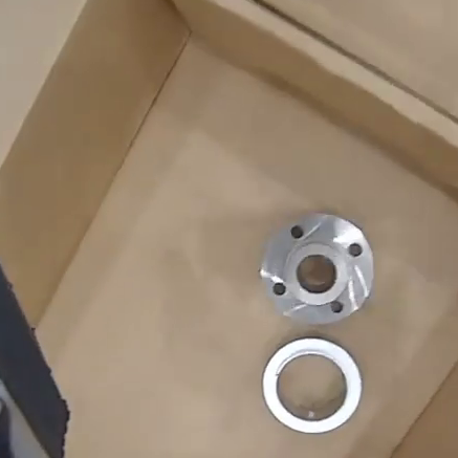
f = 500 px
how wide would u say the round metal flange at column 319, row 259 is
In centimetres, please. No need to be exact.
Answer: approximately 6 centimetres
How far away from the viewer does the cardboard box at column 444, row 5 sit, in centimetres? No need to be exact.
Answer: approximately 23 centimetres
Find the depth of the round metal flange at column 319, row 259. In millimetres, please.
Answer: approximately 243 millimetres
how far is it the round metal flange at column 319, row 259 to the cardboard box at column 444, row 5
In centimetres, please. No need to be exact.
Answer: approximately 13 centimetres
